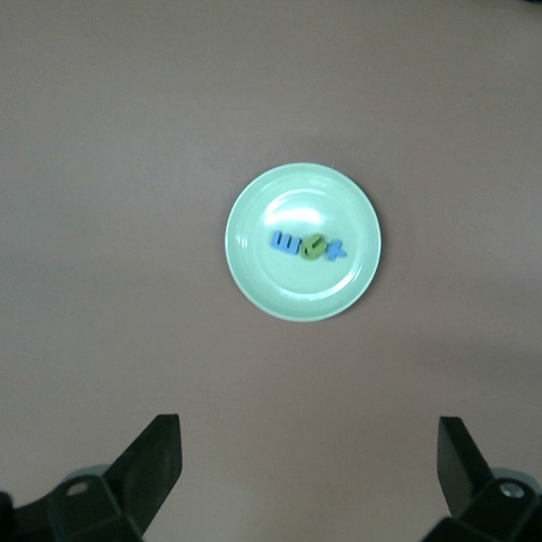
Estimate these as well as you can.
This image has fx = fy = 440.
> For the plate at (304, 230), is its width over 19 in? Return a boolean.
false
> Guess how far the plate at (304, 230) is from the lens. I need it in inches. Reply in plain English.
Maybe 22.6 in.
